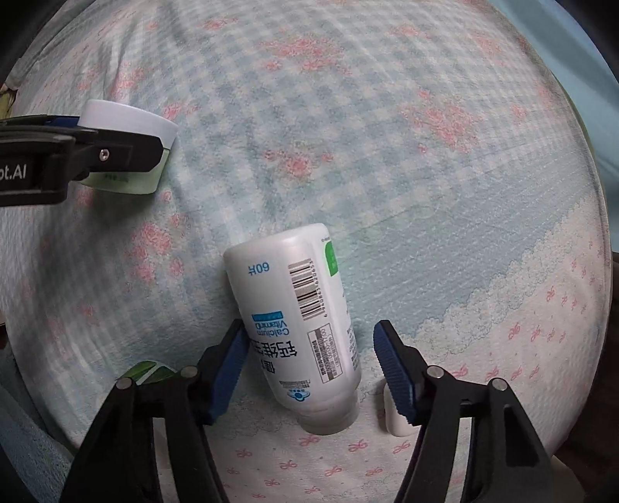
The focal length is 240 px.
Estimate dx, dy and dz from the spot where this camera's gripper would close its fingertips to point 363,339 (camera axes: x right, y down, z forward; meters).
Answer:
(0.031, 0.008, 0.006)

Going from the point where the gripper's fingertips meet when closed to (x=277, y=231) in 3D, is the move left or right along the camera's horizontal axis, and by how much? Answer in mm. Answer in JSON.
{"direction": "left", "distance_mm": 19}

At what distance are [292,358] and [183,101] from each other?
0.562 feet

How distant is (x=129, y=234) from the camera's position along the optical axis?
0.420ft

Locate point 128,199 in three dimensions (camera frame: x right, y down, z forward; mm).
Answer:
(-127, -45, 126)

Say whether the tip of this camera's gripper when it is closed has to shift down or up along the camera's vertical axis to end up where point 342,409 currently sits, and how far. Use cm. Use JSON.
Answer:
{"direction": "down", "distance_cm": 3.4}

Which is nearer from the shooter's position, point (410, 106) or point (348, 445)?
point (410, 106)

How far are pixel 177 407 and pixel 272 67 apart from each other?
0.184 metres

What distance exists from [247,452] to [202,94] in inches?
10.69

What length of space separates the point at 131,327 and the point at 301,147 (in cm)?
17.0

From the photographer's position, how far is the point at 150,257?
0.130m

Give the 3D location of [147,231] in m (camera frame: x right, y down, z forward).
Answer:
(-0.106, -0.022, 0.128)

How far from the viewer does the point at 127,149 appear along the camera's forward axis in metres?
0.073

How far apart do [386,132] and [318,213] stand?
0.065m

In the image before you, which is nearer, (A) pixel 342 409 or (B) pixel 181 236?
(A) pixel 342 409

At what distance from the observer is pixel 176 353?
0.451ft

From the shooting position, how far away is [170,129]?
0.342 ft

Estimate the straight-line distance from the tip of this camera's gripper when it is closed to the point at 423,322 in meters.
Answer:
0.070

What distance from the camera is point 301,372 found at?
0.296 feet

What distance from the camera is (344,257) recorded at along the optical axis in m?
0.129

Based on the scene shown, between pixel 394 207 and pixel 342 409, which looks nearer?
pixel 342 409

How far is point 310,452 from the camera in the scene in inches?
5.62

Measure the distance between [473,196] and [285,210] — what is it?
12.1 cm

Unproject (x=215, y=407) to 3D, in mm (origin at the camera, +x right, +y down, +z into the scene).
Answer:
(-31, 48, 64)

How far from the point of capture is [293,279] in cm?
8.6
